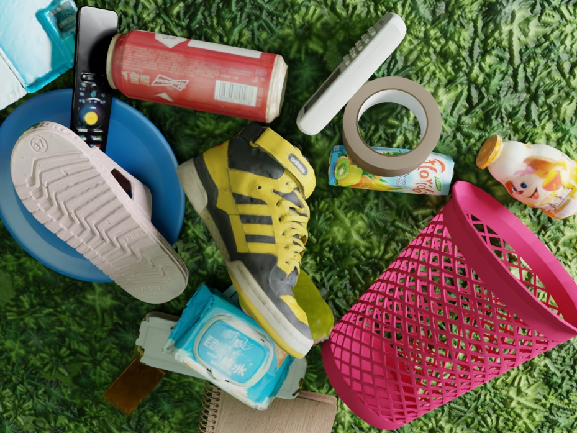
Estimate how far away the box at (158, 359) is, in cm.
69.8
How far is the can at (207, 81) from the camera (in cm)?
56.3
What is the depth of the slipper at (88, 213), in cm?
60.4
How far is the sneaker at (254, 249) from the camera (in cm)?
56.3
